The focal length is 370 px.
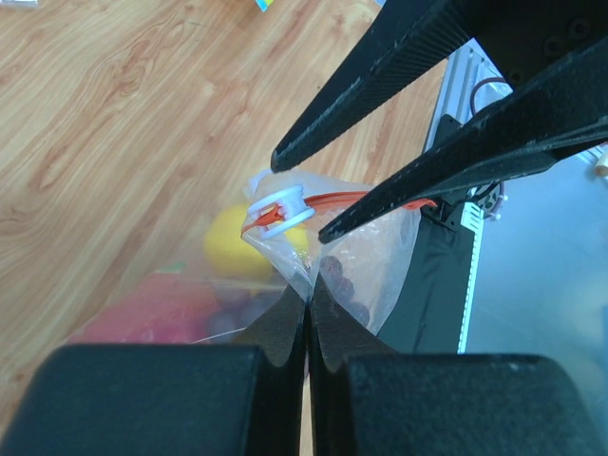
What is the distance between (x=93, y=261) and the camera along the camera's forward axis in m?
0.325

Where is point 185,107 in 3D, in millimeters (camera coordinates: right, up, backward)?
(-139, 137, -410)

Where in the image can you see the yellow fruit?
(236, 253)

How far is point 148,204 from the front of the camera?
36.1 centimetres

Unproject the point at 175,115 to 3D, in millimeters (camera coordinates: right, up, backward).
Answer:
(-147, 126, -402)

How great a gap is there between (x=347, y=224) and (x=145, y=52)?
0.415m

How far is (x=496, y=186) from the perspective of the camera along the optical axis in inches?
23.07

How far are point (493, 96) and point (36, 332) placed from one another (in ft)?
2.501

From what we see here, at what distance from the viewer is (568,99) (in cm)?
6.3

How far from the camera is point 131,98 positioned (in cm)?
38.6

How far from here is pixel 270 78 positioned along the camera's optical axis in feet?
1.557

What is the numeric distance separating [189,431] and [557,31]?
0.121 m

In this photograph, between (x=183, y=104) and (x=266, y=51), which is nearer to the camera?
(x=183, y=104)

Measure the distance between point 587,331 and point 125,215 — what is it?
699mm

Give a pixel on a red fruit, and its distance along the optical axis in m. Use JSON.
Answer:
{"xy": [143, 308], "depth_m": 0.315}

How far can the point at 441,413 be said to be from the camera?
3.0cm

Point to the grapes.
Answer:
(349, 292)

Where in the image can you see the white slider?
(280,212)

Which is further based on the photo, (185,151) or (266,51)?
(266,51)

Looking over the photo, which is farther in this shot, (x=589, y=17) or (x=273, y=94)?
(x=273, y=94)

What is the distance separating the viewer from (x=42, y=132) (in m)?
0.338
